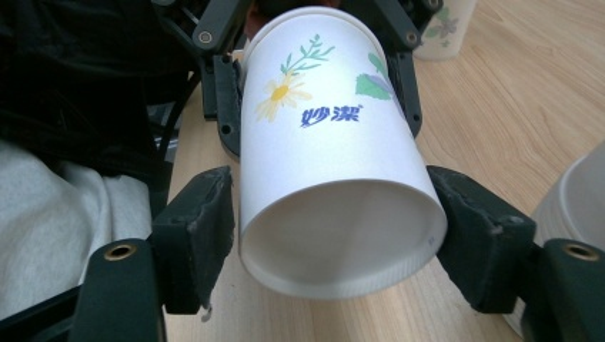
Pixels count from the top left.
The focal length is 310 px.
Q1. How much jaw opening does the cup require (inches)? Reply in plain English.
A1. roughly 1.8 inches

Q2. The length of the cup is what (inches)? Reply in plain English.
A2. I'd put the cup at 3.5 inches.

